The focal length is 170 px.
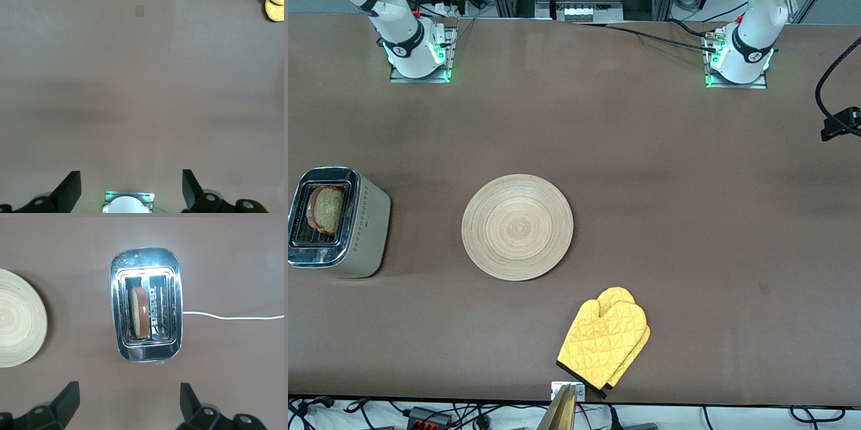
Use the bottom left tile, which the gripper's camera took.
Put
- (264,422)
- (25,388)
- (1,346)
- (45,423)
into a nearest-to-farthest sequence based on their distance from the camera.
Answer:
(45,423) → (1,346) → (25,388) → (264,422)

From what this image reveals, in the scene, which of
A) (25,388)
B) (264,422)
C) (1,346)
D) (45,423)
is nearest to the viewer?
(45,423)

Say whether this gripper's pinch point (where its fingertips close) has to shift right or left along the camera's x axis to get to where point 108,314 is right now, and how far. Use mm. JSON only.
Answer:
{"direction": "left", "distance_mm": 101}

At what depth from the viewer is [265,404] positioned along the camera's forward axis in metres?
0.627

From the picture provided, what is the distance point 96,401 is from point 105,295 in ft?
1.224

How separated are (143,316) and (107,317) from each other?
26.7 cm

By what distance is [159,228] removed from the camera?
1.692ft

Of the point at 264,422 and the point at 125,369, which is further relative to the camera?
the point at 264,422

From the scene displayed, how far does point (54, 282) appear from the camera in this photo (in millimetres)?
535

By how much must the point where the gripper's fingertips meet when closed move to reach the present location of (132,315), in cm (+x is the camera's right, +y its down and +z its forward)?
(-1.1, -7.9, 21.0)

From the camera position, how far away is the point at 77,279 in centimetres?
53.5

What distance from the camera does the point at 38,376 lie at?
1.921 ft

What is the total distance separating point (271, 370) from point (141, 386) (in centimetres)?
46.7

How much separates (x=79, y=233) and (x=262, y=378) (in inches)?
30.79

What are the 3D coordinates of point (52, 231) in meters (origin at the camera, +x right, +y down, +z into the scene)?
(-0.272, -0.276, 0.508)

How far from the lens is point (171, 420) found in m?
0.628

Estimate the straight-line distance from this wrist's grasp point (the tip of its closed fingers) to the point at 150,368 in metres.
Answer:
0.438

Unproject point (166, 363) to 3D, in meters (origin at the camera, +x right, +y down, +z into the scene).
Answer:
(0.082, 0.134, 0.589)

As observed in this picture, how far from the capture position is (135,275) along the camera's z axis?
14.25 inches

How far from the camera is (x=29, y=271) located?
52.8 cm

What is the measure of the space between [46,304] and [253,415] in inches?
32.65

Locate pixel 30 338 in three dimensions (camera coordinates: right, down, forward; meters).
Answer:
(-0.356, 0.045, 0.538)

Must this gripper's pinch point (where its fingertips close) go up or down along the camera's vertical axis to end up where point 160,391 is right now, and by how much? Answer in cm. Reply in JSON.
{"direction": "down", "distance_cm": 17.7}

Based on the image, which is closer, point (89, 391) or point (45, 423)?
point (45, 423)

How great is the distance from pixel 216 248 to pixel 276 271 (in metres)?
0.211

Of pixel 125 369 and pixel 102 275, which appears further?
pixel 125 369

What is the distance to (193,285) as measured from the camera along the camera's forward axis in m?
0.548
